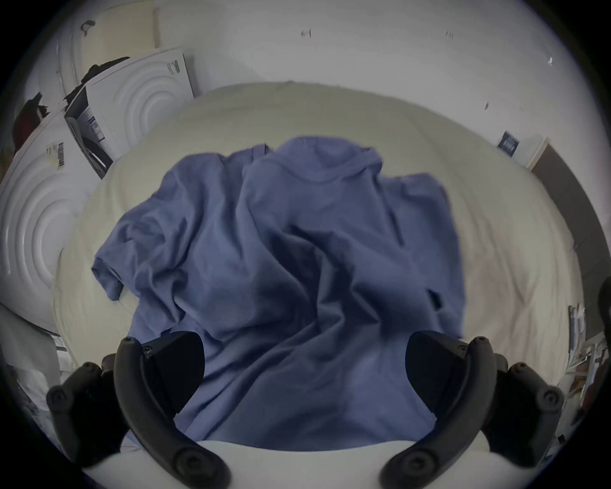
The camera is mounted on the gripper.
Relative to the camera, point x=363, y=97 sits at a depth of three hundred sixty millimetres.
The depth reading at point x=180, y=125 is three hundred eighteen millimetres.
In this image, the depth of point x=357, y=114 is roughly two hundred ninety-one millimetres.
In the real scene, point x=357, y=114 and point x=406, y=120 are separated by one hundred twenty-one millimetres, point to point.
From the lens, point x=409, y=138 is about two hundred fifty-two millimetres away.
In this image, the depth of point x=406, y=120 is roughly two hundred ninety-six millimetres.
